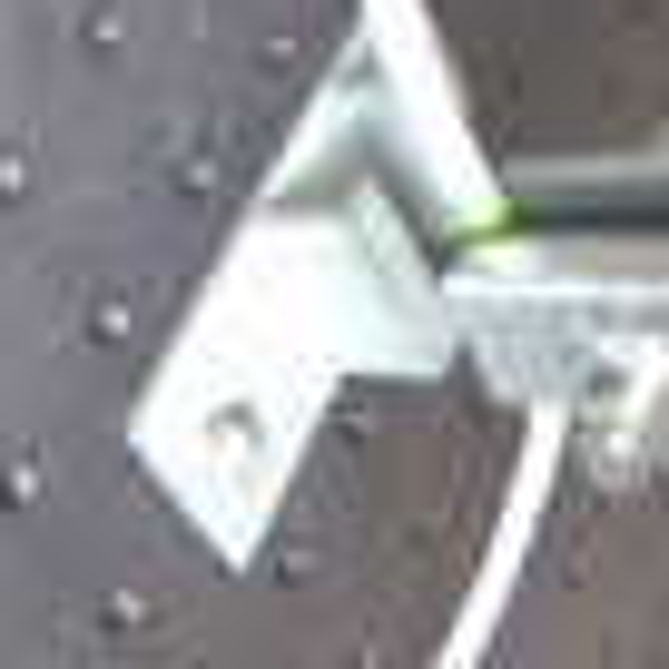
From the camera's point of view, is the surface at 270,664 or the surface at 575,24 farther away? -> The surface at 575,24.
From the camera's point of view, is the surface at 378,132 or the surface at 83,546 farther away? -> The surface at 378,132.
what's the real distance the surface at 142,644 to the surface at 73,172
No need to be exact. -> 0.06 metres.
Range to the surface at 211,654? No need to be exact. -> 0.17 metres.
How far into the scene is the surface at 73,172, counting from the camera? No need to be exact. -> 0.16 metres.
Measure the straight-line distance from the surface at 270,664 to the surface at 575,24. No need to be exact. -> 0.13 metres.
